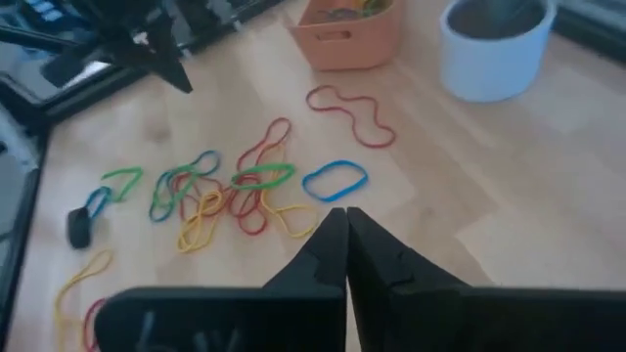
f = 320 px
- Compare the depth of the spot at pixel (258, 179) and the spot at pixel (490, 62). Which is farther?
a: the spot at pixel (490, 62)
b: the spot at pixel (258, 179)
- b: the spot at pixel (258, 179)
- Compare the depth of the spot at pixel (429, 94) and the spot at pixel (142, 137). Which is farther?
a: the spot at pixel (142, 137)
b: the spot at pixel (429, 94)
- a: the spot at pixel (142, 137)
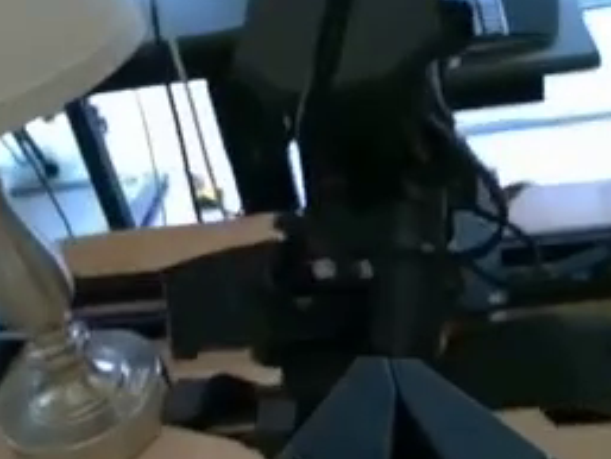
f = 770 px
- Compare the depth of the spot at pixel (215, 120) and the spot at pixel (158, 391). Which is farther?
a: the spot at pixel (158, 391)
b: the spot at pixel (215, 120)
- b: the spot at pixel (215, 120)
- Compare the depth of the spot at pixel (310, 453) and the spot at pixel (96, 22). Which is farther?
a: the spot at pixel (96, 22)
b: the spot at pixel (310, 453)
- a: the spot at pixel (96, 22)
